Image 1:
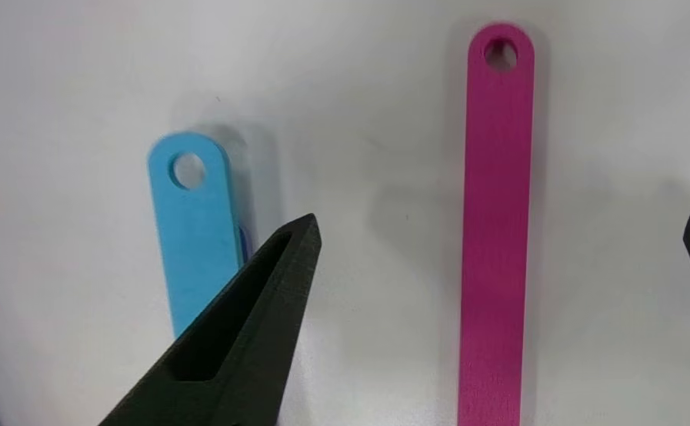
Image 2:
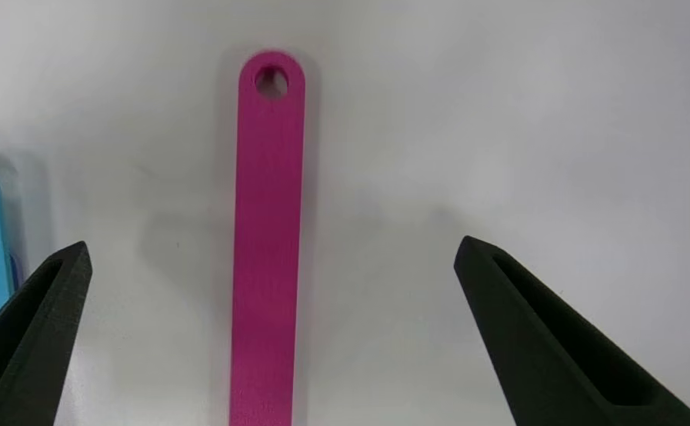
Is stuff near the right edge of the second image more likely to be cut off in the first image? yes
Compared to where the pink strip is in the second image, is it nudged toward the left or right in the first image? right
